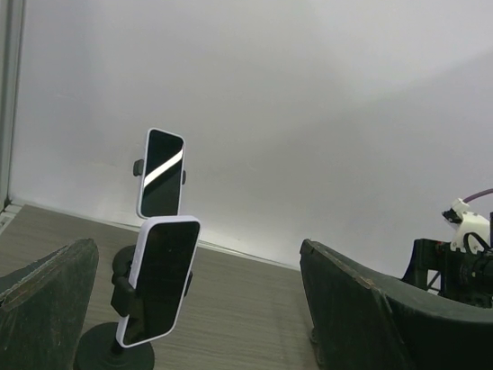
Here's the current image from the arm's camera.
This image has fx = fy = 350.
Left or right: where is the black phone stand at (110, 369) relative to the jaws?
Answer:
left
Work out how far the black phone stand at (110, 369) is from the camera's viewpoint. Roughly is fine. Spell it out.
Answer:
eighteen inches
